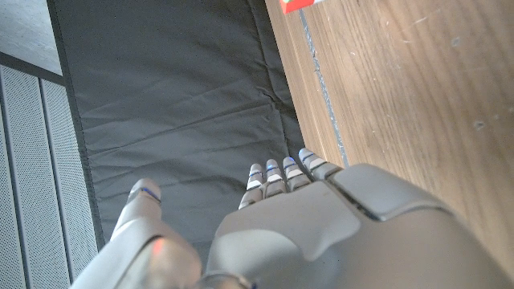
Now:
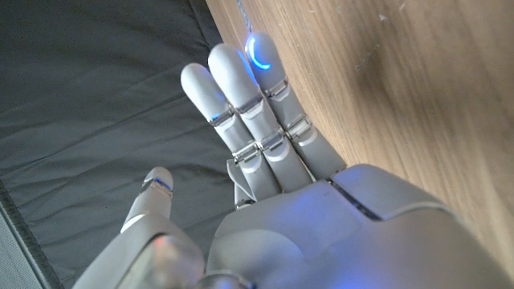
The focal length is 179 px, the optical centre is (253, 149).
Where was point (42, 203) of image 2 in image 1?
[109, 184]
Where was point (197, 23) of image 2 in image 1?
[259, 45]
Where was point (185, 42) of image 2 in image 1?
[245, 62]
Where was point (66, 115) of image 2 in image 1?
[140, 115]
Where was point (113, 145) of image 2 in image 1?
[169, 147]
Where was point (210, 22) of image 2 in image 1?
[272, 44]
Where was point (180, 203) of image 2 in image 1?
[214, 214]
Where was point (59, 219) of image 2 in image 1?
[117, 201]
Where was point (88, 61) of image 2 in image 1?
[164, 72]
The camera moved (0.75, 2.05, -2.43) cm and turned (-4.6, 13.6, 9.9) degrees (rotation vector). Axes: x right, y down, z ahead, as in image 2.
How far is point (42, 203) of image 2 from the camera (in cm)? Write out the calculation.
In image 1: (109, 184)
Lens distortion: small
With the camera's turn undone = (109, 184) rotated by (4.6, -13.6, -9.9) degrees = (35, 211)
Shift in y = 211 - 203 = 8 px, too small to triangulate
Estimated depth ≈ 57.5 cm
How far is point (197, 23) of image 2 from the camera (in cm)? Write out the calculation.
In image 1: (259, 45)
Lens distortion: small, but non-square pixels can throw off triangulation
Estimated depth ≈ 58.0 cm
